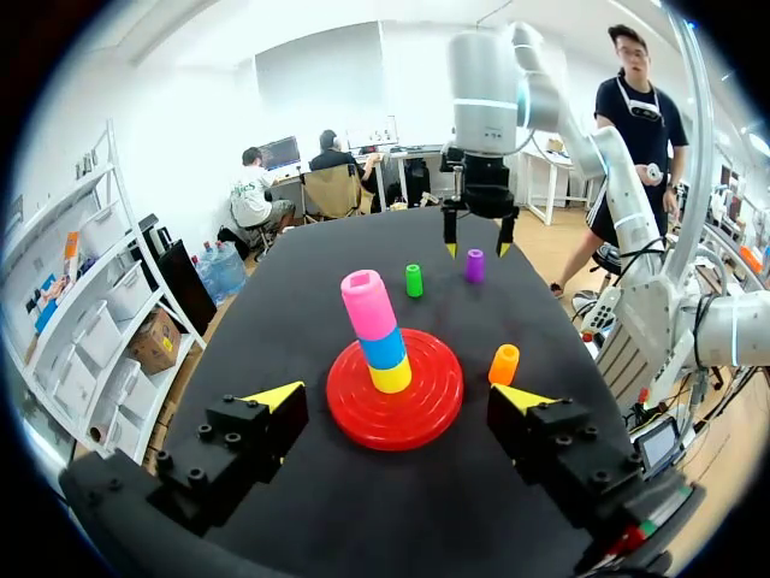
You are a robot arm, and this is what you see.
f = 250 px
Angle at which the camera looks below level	36 deg
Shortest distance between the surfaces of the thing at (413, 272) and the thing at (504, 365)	19.5 cm
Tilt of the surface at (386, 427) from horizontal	4 deg
